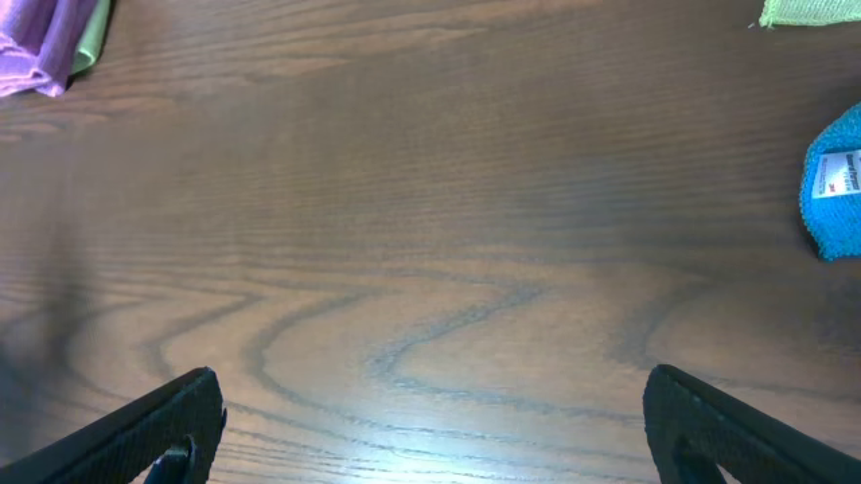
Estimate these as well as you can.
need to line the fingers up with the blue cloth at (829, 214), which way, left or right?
Right.
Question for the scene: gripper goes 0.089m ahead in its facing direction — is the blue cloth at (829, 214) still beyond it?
Yes.
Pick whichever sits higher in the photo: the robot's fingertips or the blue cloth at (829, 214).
The blue cloth at (829, 214).
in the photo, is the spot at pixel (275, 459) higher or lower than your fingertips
Lower.
